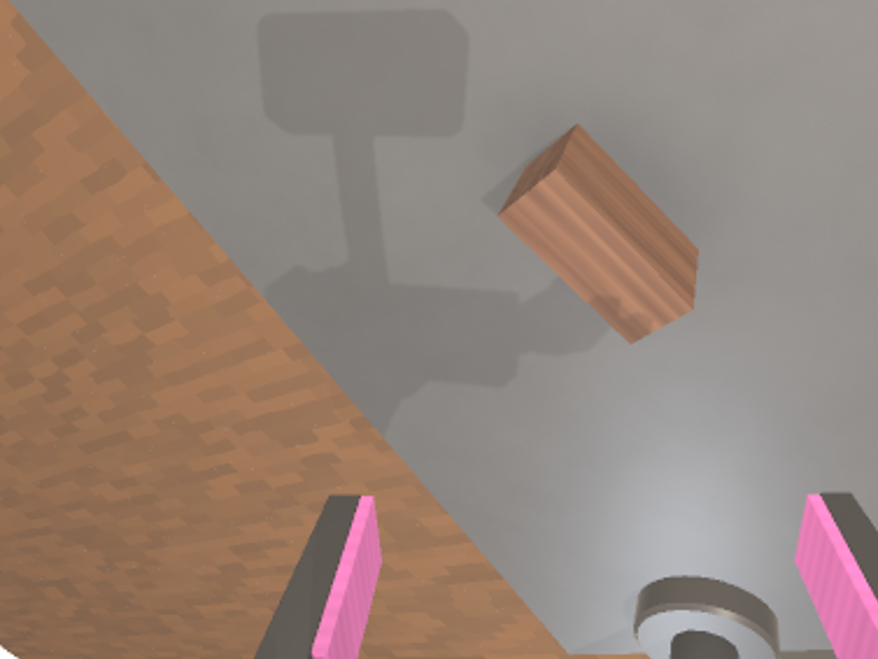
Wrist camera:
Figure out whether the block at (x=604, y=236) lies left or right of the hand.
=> Right
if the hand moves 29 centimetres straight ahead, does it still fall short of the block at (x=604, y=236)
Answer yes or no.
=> No
